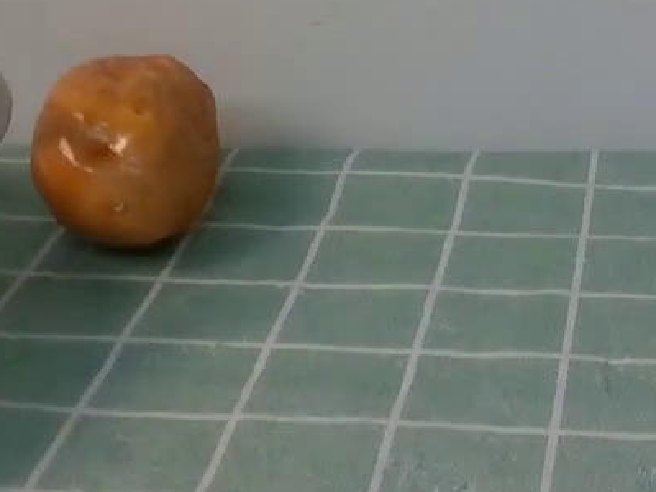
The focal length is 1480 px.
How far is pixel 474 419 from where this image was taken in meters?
0.409

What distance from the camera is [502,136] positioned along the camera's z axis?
555 mm

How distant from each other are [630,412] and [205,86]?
0.200m

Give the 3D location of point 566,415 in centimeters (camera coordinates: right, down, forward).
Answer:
(6.5, 4.7, 40.4)

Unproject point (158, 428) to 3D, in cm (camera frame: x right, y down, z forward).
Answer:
(-4.7, 5.2, 42.8)

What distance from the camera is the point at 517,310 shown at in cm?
46.0

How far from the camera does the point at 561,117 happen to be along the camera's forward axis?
0.544 m

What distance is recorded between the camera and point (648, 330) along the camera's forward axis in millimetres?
439

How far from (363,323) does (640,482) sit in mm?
119

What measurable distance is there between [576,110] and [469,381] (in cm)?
15.3

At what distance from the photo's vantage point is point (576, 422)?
40.2 centimetres

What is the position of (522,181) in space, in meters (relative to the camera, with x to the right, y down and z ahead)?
(0.070, -0.024, 0.538)

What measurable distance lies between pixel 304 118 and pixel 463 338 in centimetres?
15.1

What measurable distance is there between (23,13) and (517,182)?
190 mm

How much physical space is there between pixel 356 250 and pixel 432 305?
48mm

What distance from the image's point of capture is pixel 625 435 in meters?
0.392

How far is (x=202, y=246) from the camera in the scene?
52.1 cm

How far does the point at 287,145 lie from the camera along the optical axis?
579 mm
